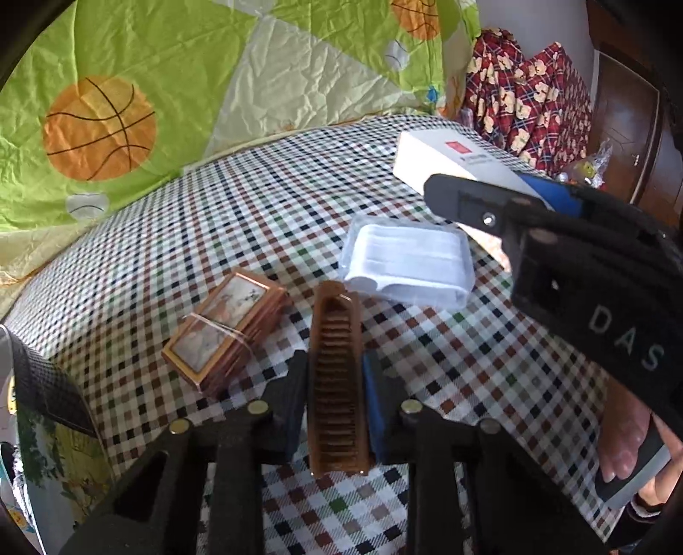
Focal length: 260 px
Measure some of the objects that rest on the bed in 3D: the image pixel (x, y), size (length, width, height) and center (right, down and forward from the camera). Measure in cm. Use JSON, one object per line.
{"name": "brown rectangular box", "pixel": [215, 341], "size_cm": [7.0, 4.2, 1.8], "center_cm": [-6.2, 2.9, 13.1]}

